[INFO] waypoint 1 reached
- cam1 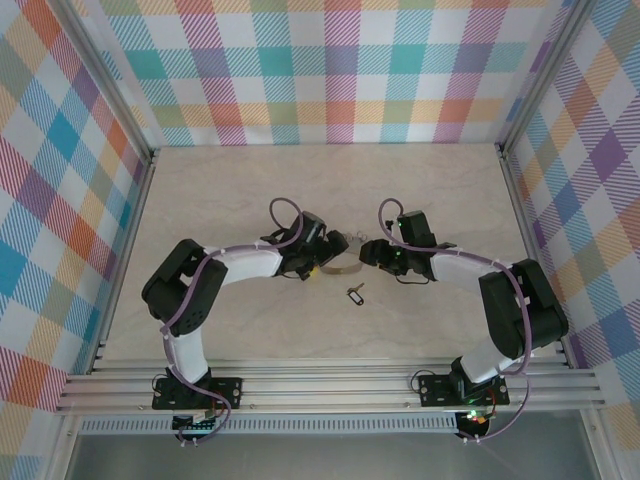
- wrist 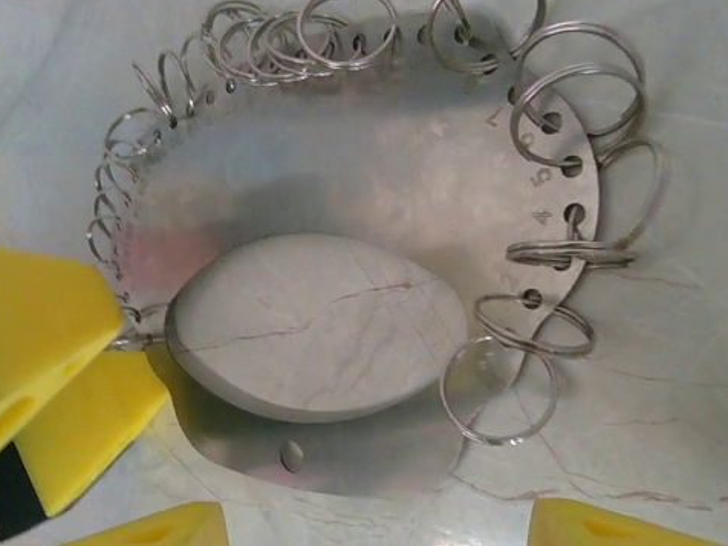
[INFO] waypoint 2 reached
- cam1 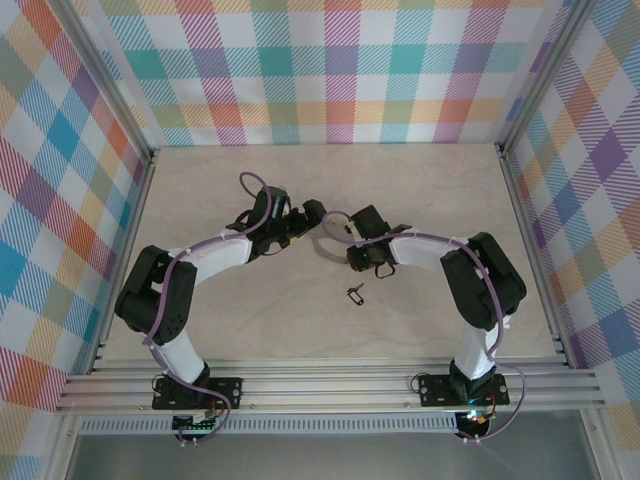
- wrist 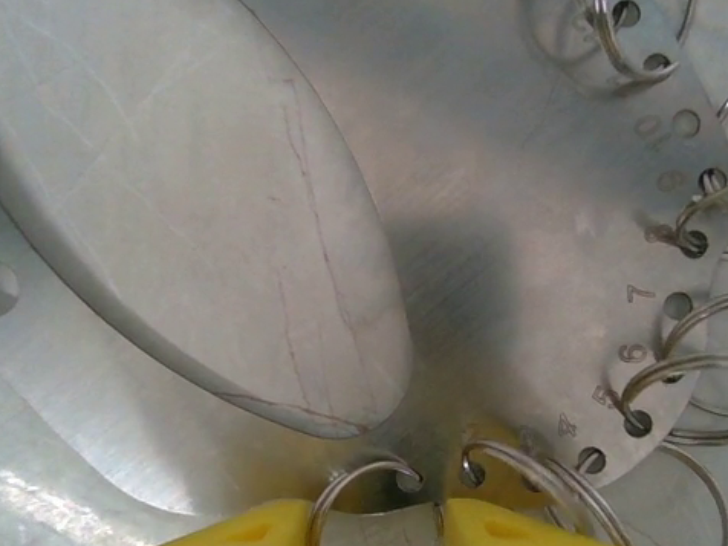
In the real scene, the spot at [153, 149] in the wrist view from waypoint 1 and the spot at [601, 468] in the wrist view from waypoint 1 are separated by 17.5 centimetres, point to point.
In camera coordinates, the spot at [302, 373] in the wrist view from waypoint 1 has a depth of 16.7 centimetres.
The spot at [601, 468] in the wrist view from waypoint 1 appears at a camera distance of 11.4 centimetres.
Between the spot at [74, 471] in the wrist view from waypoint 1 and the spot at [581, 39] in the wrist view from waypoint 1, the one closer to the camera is the spot at [581, 39] in the wrist view from waypoint 1.
